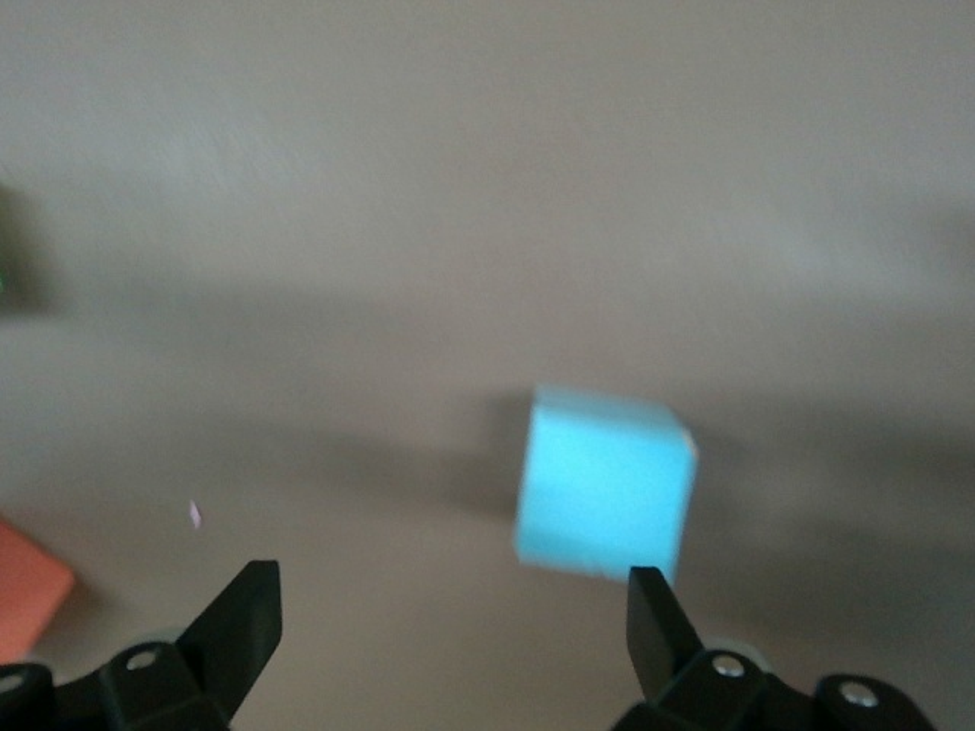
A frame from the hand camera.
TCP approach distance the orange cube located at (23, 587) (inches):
5.0
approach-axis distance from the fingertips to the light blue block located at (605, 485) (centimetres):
6.0
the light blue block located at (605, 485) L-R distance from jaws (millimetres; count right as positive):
+53
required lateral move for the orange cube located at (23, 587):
left
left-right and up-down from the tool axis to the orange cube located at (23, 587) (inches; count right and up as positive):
-8.9, -2.3
